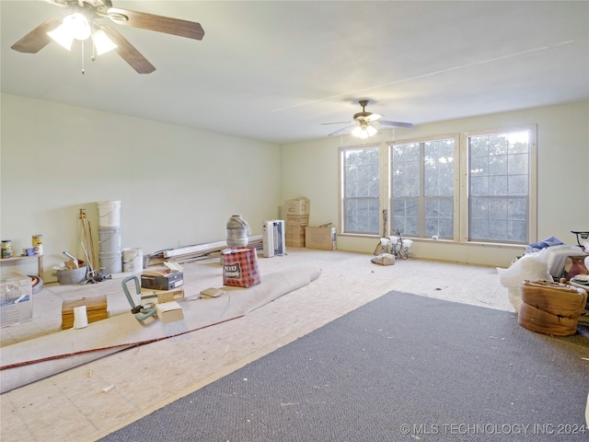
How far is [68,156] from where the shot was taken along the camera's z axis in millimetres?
5051

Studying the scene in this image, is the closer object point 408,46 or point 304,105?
point 408,46

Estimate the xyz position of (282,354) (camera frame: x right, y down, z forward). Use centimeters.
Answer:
(-10, 105, 253)

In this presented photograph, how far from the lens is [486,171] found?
596 centimetres

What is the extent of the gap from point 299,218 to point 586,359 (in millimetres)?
6220

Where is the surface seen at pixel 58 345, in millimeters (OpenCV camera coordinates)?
(-1741, 920, 2363)

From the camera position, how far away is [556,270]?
11.9 feet

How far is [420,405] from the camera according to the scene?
188 cm

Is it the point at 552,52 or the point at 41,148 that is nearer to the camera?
the point at 552,52

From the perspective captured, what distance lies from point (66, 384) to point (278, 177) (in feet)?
23.3

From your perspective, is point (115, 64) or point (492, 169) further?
point (492, 169)

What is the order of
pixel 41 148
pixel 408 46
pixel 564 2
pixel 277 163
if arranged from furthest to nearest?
pixel 277 163 → pixel 41 148 → pixel 408 46 → pixel 564 2

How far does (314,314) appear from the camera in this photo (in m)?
3.41

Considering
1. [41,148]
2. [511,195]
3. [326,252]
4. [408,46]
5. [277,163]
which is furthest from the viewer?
[277,163]

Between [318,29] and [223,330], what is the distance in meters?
2.84

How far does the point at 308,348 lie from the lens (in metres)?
2.62

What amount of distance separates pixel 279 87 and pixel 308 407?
12.2 feet

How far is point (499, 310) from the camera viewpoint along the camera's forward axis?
3432 millimetres

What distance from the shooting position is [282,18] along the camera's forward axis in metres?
2.61

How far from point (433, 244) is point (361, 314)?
12.4 ft

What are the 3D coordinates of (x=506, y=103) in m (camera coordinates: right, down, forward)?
(3.35, -1.85, 5.05)

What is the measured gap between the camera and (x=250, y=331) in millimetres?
2979

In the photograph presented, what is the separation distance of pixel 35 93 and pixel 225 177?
3.66 m
